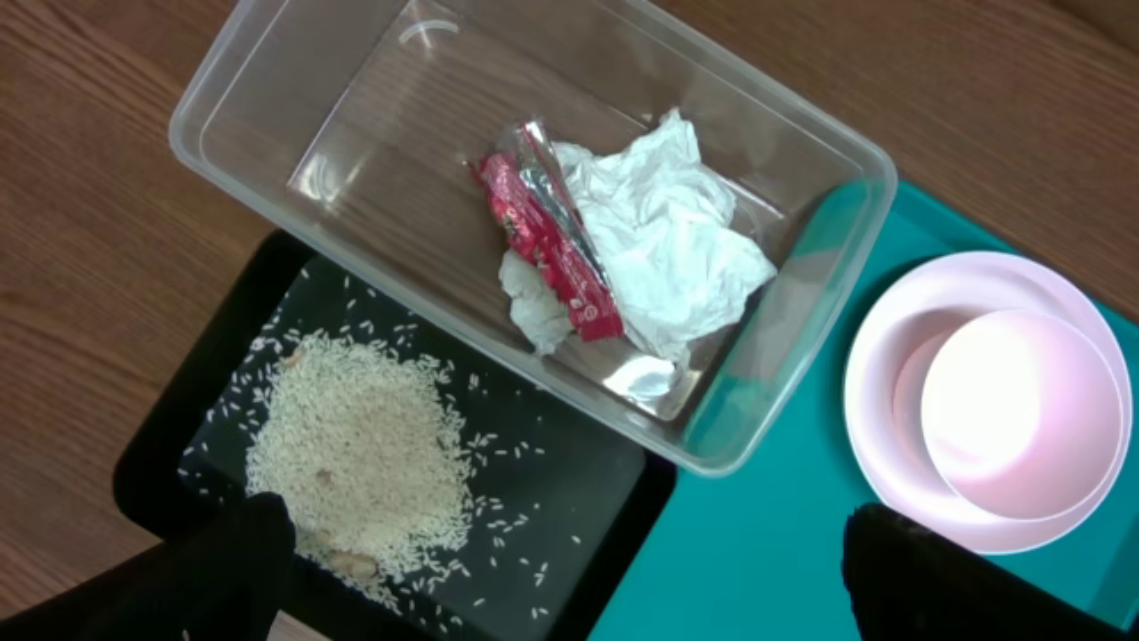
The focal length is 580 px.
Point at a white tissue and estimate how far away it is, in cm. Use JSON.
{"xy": [686, 267], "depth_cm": 34.8}
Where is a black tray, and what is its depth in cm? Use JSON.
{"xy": [595, 465], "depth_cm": 36.3}
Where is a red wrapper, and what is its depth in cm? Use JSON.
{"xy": [520, 171], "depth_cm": 32.2}
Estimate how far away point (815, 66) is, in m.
0.395
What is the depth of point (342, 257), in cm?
27.6
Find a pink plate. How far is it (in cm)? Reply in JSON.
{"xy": [974, 283], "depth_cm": 37.2}
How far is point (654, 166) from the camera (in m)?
0.342
